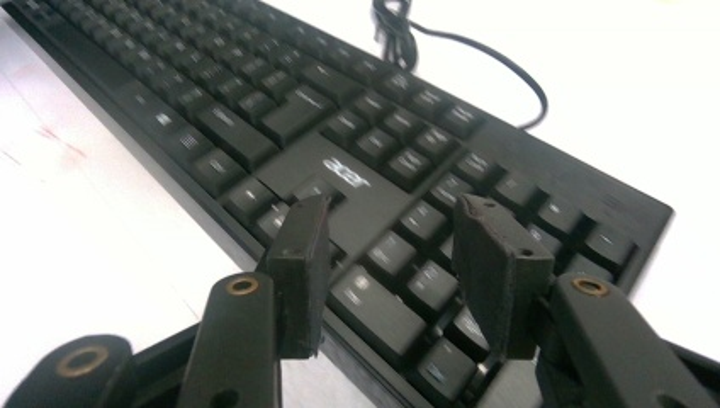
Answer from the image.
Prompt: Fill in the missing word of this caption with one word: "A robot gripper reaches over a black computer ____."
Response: Keyboard

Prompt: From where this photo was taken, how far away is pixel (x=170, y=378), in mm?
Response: 61 mm

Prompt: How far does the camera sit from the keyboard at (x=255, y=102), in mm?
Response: 186 mm

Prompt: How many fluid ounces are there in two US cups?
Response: There are 16 US fluid ounces in two US cups.

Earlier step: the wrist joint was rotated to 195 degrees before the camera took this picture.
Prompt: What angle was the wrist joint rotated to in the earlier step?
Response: The wrist joint was rotated to 195 degrees.

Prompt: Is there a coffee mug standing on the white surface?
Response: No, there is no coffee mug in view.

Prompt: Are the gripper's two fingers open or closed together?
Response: The gripper's fingers are open, with a gap between them.

